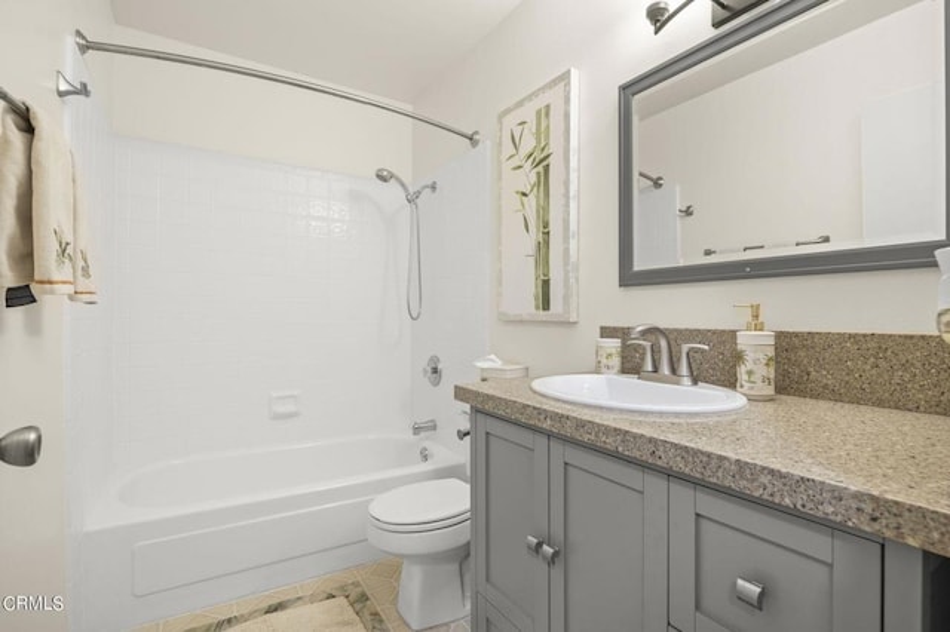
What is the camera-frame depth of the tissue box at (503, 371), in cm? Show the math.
Edges: (479, 373), (529, 371)
Physical size across the line of sight ≈ 20.7 cm
Apparent size = √((529 − 479)² + (373 − 371)²) = 50 px
Focal length ≈ 450 px
Distance from the camera = focal length × physical size ÷ apparent size = 450 × 20.7 ÷ 50 = 186.3 cm
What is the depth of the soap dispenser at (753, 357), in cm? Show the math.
Edges: (755, 303), (755, 400)
Physical size across the line of sight ≈ 22.3 cm
Apparent size = 400 − 303 = 97 px
Distance from the camera = focal length × physical size ÷ apparent size = 450 × 22.3 ÷ 97 = 103.5 cm
